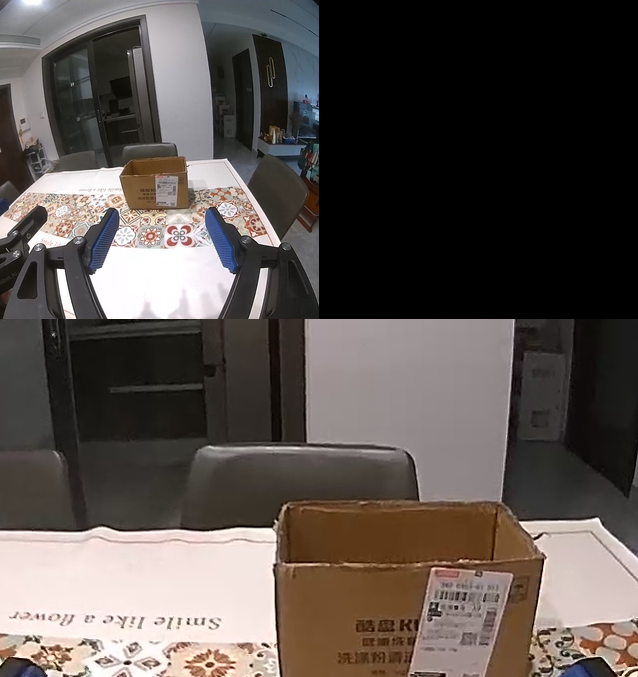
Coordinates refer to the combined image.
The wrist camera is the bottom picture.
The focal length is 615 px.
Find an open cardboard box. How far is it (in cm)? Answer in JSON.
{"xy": [406, 604], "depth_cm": 50.6}
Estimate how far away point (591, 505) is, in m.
2.797
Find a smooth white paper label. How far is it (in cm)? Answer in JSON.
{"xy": [468, 639], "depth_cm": 51.8}
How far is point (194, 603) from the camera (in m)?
0.730
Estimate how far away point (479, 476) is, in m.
1.759
